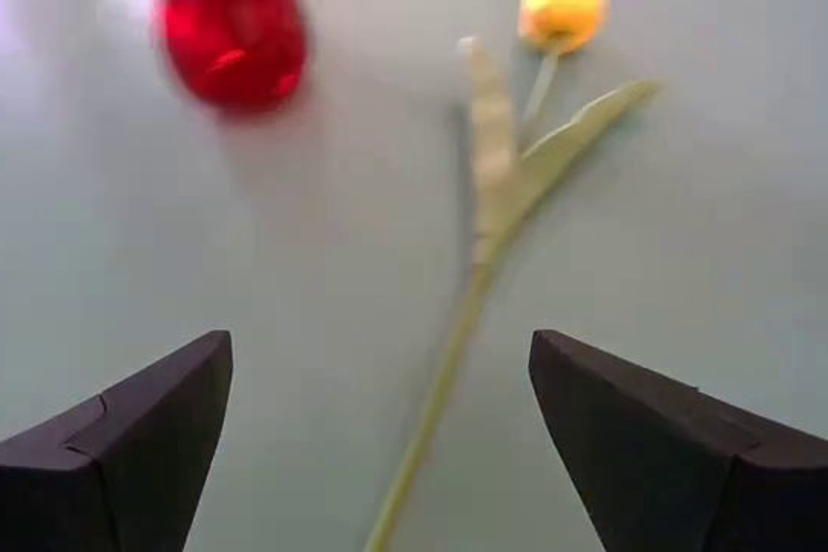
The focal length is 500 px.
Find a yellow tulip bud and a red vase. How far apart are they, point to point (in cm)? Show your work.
Yellow tulip bud: at (558, 22), depth ≈ 21.9 cm
Red vase: at (235, 39), depth ≈ 21.0 cm
Difference in the image plane ≈ 14.2 cm
Depth difference = 21.9 - 21.0 = 0.9 cm
Distance = √(difference in the image plane² + depth difference²) = √(14.2² + 0.9²) = 14.2 cm
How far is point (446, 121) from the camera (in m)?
0.235
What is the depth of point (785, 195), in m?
0.204
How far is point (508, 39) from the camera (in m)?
0.250
